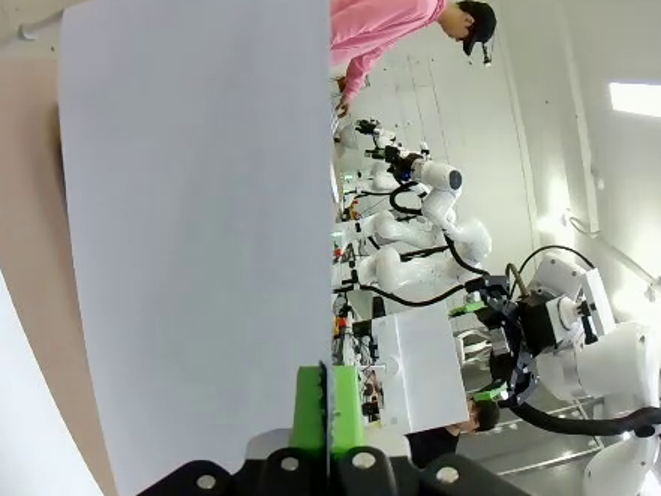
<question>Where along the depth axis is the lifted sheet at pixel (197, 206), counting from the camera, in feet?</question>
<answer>0.6</answer>
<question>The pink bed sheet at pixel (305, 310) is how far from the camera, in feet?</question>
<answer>No pink bed sheet visible</answer>
